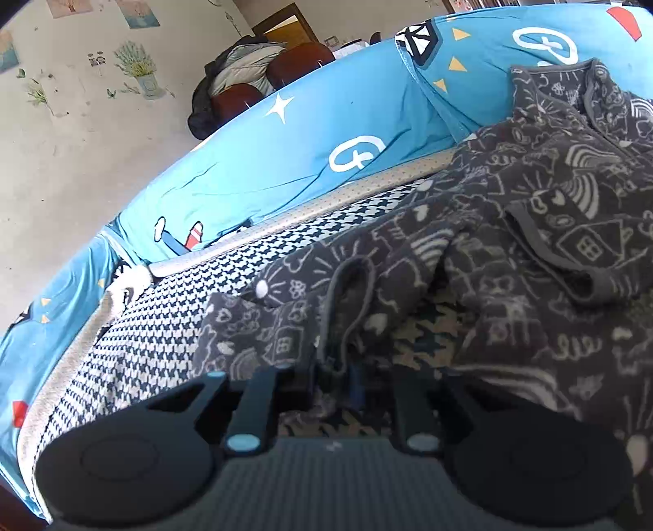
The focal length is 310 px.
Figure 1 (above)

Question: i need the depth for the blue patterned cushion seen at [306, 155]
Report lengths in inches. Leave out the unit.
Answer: 14.6

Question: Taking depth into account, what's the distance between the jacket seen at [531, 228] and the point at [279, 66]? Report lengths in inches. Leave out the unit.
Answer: 60.7

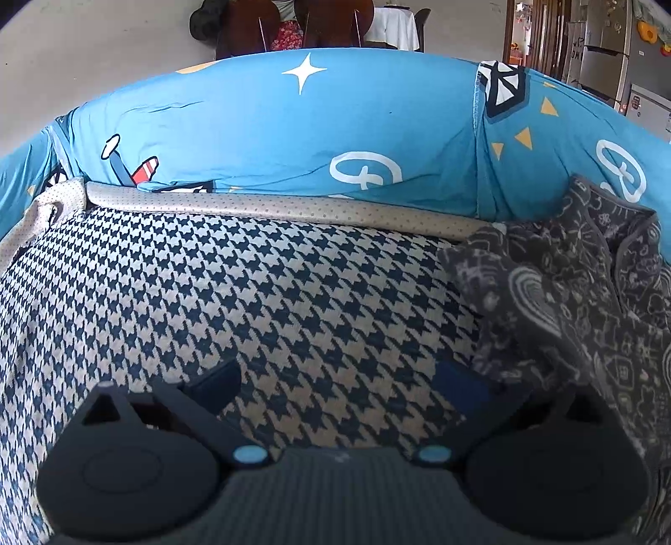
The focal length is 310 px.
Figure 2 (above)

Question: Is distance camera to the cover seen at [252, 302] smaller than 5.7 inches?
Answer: no

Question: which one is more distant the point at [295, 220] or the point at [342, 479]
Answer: point at [295, 220]

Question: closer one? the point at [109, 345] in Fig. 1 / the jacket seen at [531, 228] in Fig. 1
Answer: jacket seen at [531, 228] in Fig. 1

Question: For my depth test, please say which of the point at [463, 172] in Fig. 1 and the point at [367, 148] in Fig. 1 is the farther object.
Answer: point at [367, 148] in Fig. 1

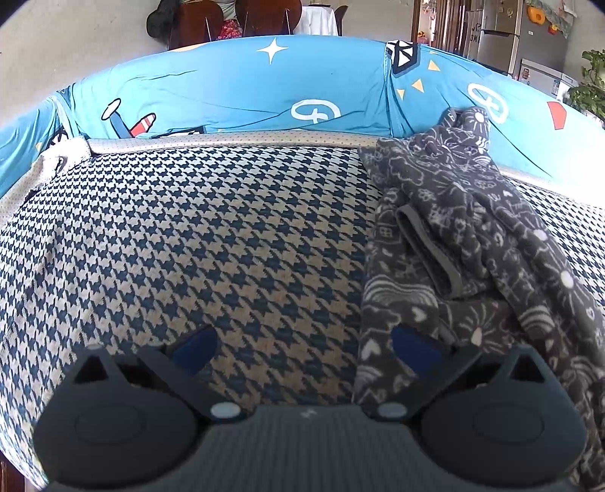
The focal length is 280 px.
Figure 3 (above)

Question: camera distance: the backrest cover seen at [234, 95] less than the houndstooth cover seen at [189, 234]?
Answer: no

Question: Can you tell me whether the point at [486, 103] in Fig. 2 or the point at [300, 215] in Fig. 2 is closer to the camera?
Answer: point at [486, 103] in Fig. 2

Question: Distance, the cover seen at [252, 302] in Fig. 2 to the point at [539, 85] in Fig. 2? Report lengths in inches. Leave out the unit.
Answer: 13.6

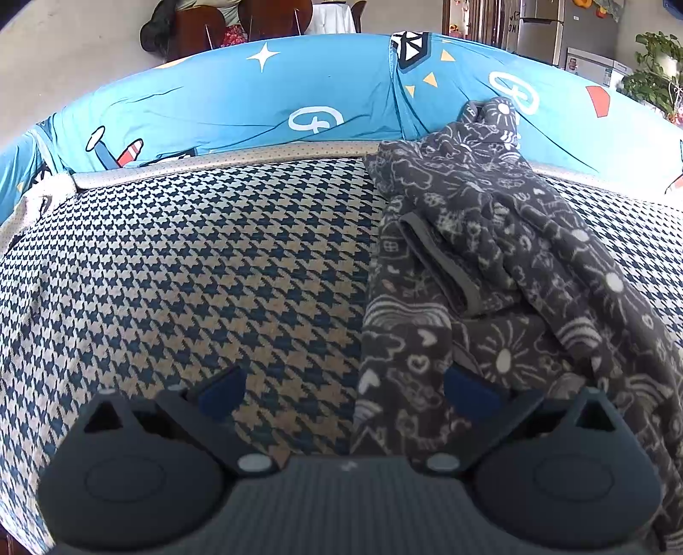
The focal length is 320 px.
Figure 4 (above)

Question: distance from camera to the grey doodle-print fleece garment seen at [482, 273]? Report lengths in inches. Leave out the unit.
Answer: 8.0

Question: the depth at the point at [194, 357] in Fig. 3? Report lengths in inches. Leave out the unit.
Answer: 4.2

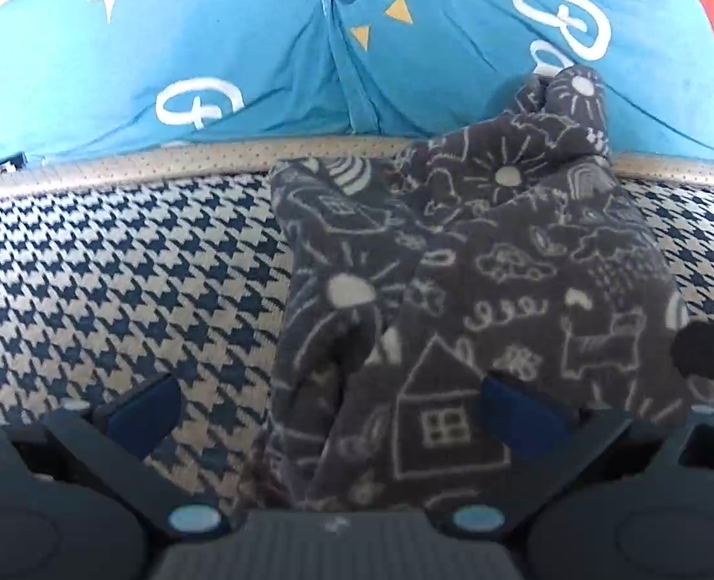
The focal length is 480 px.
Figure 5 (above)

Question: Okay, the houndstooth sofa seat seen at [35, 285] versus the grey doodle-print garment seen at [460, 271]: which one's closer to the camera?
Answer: grey doodle-print garment

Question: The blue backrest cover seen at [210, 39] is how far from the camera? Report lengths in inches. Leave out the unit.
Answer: 12.4

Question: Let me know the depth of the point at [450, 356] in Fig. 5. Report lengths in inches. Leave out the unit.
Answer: 6.3

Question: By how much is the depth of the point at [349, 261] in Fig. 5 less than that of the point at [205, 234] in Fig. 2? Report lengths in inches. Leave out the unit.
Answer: 5.1

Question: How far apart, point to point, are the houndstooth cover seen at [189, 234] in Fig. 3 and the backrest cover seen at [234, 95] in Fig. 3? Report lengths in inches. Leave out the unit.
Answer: 10.6

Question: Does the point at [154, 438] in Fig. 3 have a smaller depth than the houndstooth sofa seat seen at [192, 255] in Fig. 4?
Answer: yes

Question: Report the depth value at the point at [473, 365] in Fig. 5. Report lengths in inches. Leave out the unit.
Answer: 6.2

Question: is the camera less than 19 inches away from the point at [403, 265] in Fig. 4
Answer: yes

